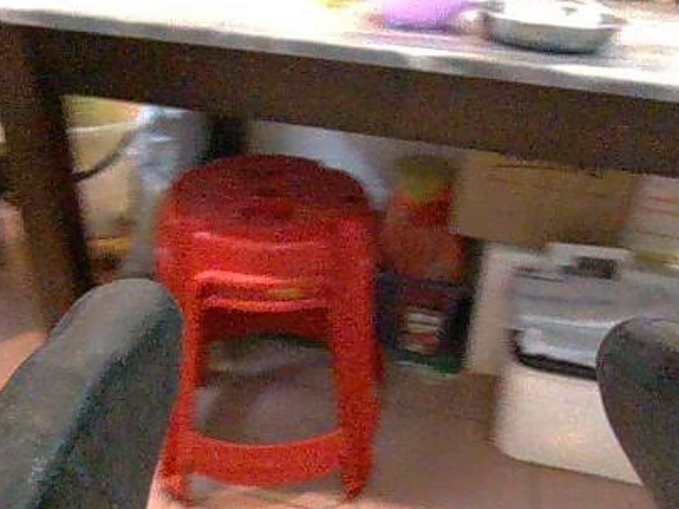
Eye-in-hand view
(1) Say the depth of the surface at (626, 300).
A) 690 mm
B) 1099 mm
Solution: B) 1099 mm
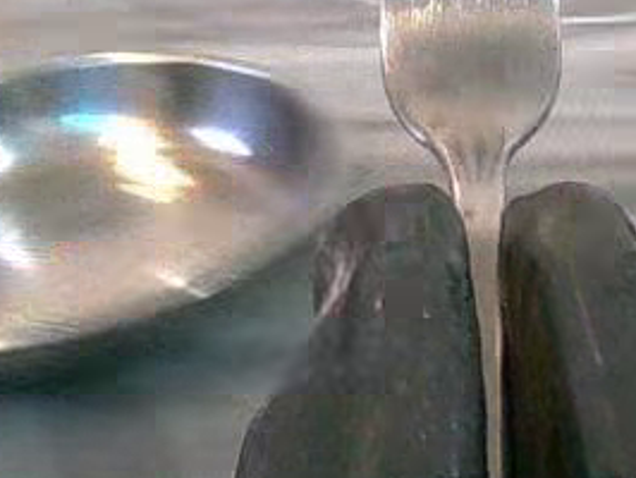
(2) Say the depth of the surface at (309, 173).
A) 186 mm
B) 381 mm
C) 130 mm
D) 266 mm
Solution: D) 266 mm
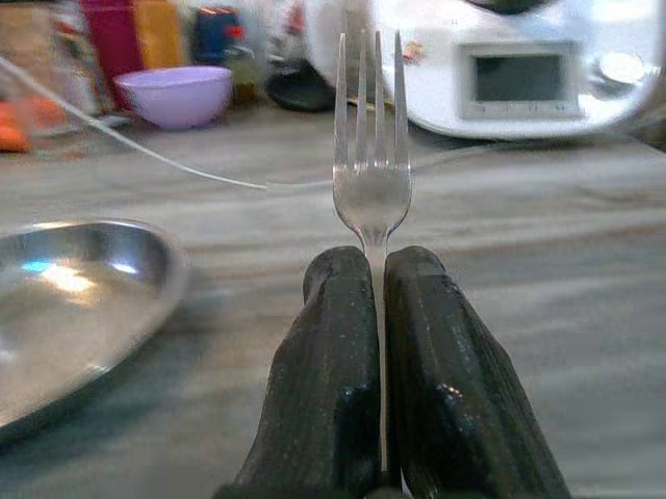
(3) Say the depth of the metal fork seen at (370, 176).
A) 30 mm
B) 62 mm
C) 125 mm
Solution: C) 125 mm
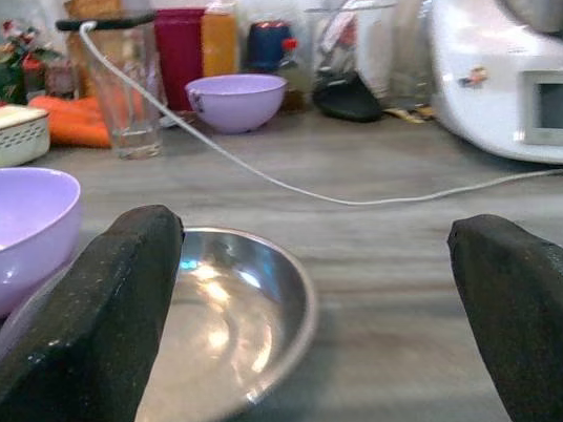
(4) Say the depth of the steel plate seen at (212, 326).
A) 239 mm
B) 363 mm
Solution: A) 239 mm
